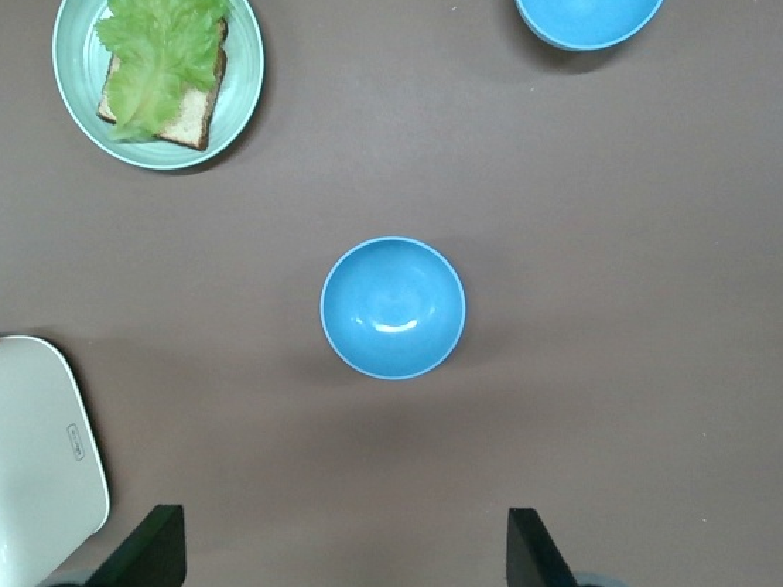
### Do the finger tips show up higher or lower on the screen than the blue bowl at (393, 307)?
The finger tips are lower in the photo.

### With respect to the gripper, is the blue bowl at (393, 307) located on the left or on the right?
Aligning the TCP with the blue bowl at (393, 307) requires a shift to the right.

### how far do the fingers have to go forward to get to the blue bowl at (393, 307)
Projected onto the approach axis, the distance from the fingertips to the blue bowl at (393, 307) comes to 38.8 cm.

